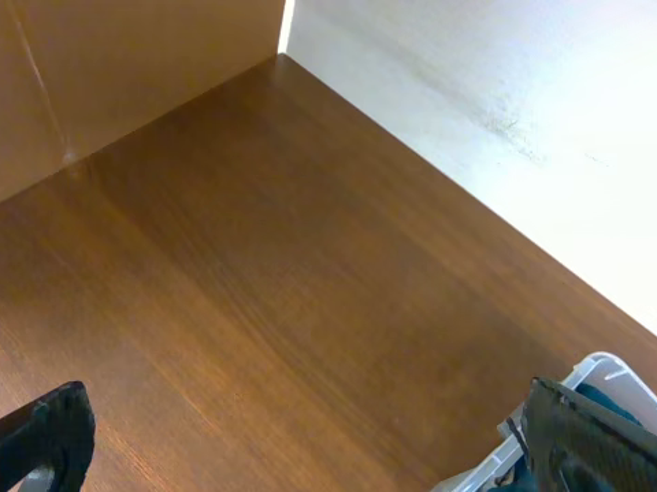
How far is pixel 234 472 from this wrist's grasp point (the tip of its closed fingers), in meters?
0.424

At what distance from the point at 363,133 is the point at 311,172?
0.438 feet

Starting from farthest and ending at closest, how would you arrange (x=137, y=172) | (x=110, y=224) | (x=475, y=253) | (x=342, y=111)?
(x=342, y=111) > (x=475, y=253) > (x=137, y=172) > (x=110, y=224)

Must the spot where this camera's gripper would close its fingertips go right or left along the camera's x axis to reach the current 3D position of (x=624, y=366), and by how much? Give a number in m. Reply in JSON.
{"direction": "right", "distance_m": 0.304}

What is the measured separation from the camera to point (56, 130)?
547mm

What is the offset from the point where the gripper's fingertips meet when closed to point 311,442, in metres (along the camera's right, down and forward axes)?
(-0.015, 0.182, 0.392)

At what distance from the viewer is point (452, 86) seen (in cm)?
64.5

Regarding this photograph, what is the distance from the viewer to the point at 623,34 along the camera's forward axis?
483 mm

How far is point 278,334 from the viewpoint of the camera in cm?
54.2

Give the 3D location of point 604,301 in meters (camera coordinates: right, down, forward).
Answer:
(0.413, 0.083, 0.677)

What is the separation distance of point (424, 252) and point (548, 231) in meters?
0.196

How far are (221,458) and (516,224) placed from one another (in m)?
0.546

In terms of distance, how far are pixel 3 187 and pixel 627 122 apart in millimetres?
761

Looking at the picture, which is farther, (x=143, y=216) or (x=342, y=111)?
(x=342, y=111)

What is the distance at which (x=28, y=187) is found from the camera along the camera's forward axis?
56.7 centimetres

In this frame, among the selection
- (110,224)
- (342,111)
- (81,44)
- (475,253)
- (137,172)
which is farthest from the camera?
(342,111)

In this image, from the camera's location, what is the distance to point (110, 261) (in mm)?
542

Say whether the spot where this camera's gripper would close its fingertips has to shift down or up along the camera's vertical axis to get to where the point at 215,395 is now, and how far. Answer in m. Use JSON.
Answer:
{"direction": "down", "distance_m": 0.133}

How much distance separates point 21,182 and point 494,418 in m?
0.667

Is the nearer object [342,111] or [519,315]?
[519,315]

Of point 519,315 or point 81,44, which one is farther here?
point 519,315

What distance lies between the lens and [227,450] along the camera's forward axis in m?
0.465

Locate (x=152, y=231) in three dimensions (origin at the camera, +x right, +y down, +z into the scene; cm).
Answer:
(-23.2, -1.9, 57.6)

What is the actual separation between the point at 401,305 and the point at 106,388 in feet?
1.214

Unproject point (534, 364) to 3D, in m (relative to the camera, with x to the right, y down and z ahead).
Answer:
(0.273, 0.157, 0.597)

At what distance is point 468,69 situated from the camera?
0.614 metres

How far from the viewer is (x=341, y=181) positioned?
0.687 m
